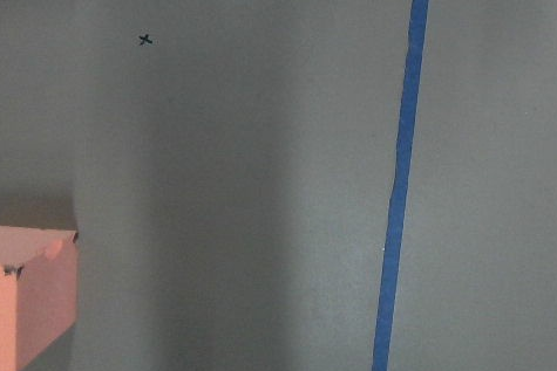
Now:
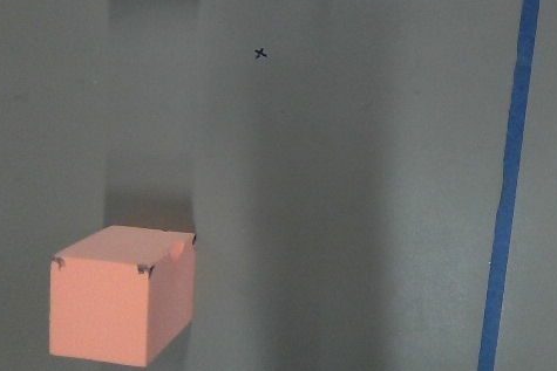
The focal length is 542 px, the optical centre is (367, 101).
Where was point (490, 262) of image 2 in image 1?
[384, 249]
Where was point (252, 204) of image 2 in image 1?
[139, 198]
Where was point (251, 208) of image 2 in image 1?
[138, 203]
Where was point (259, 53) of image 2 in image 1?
[144, 39]
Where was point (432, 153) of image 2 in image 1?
[325, 142]
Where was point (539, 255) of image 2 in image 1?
[431, 240]
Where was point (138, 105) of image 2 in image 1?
[11, 95]
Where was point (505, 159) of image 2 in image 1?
[398, 146]
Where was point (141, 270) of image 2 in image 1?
[7, 272]
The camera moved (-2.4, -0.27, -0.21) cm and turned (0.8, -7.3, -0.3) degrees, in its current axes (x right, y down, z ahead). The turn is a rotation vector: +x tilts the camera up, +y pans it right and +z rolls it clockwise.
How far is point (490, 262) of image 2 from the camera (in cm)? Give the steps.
In image 1: (384, 249)
Lens distortion: small
Without the rotation = (384, 249) rotated by (-0.8, 7.3, 0.3) degrees = (453, 259)
Disparity in x = 453 - 490 = -37 px
Pixels from centre = 453 - 367 = 86 px
Depth = (focal length * move right - pixels from centre * move ahead) / disparity = (542 * (-2.4) - 86 * (-0.21)) / (-37) = (-1300.8 - (-18.06)) / (-37) = -1282.74 / (-37) = 34.7 cm
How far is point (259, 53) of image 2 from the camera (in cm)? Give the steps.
In image 1: (144, 39)
Lens distortion: small
Without the rotation = (144, 39) rotated by (-0.8, 7.3, 0.3) degrees = (222, 48)
Disparity in x = 222 - 259 = -37 px
Pixels from centre = 222 - 367 = -145 px
Depth = (focal length * move right - pixels from centre * move ahead) / disparity = (542 * (-2.4) - (-145) * (-0.21)) / (-37) = (-1300.8 - 30.45) / (-37) = -1331.25 / (-37) = 36.0 cm
